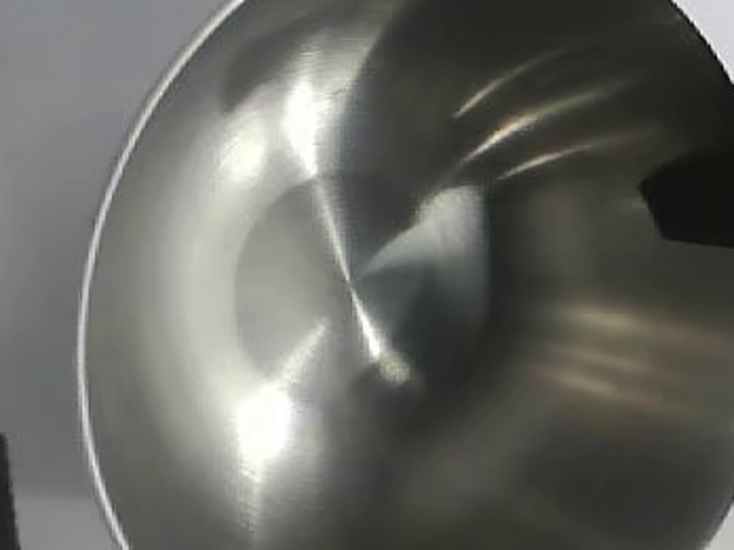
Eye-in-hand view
From the lens, the spot at pixel <68, 285> is about 34.5 cm away.
The estimated distance from the spot at pixel <500, 534> to the spot at pixel <515, 323> is 7.0 cm.
Judging by eye, the spot at pixel <500, 534> is 33.7 cm from the camera.
